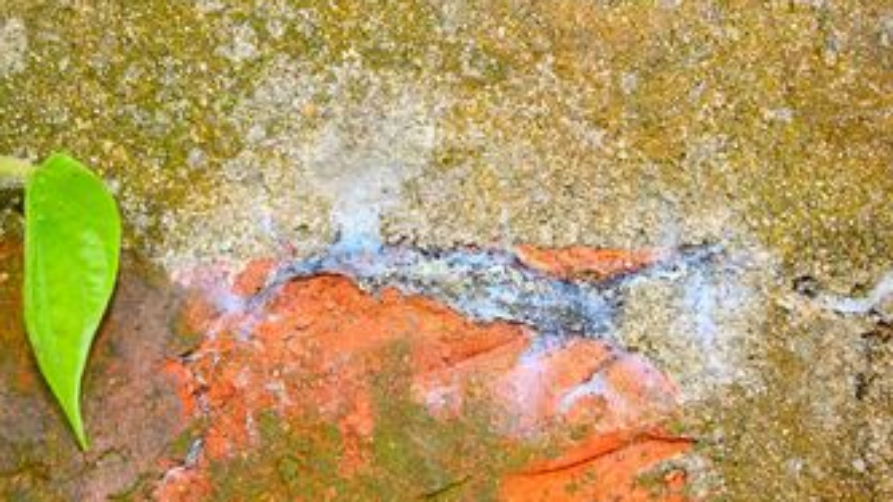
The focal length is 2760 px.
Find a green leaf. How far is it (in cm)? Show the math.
Pixel: (68, 272)
Edges: (68, 157), (81, 446)
Apparent size = sqrt((81 - 68)^2 + (446 - 157)^2) = 289 px
Actual size ≈ 2.5 cm
Depth = focal length * actual size / apparent size = 2760 * 2.5 / 289 = 23.9 cm
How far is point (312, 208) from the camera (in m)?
0.249
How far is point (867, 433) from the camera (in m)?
0.251
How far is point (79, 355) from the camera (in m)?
0.241
